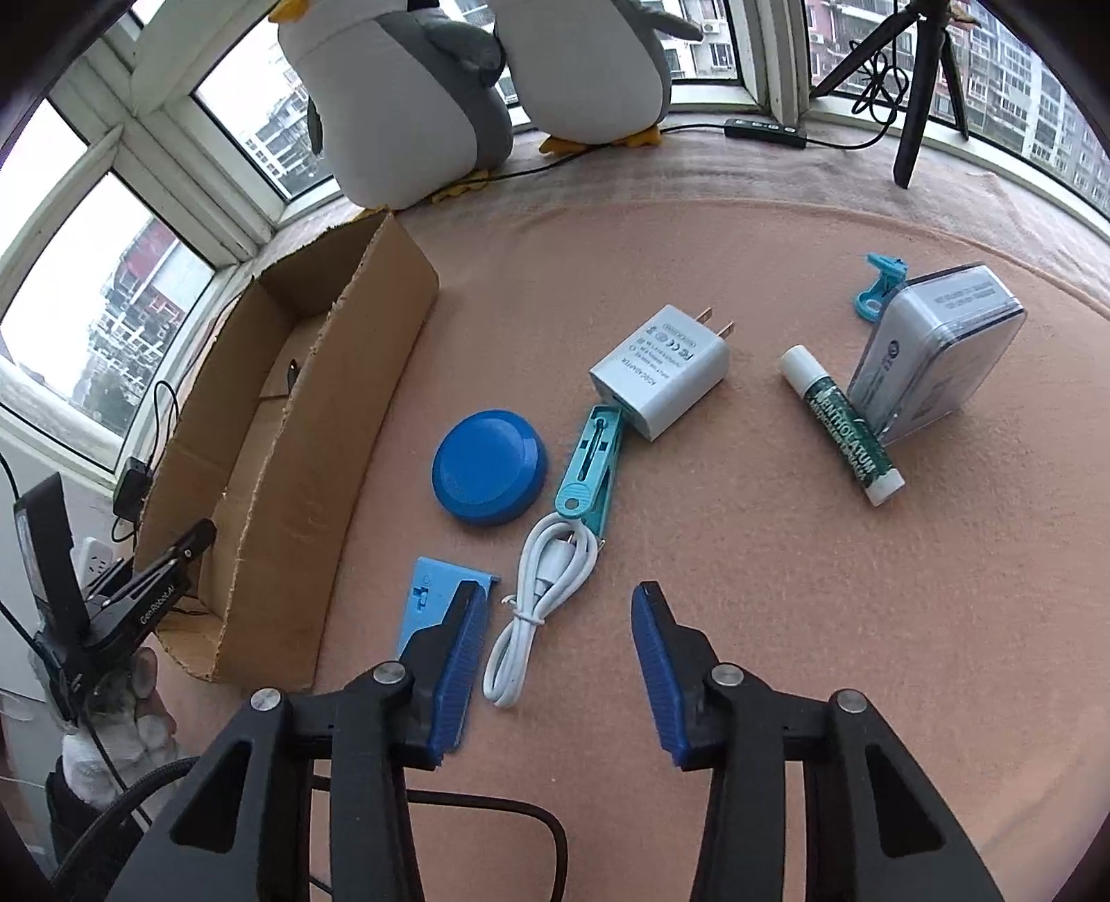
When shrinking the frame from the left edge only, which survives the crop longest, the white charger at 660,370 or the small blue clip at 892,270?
The small blue clip.
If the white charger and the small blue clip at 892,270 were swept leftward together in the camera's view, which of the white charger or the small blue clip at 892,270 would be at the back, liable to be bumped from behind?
The small blue clip.
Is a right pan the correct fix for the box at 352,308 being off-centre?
No.
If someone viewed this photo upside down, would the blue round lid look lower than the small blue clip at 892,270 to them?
No.
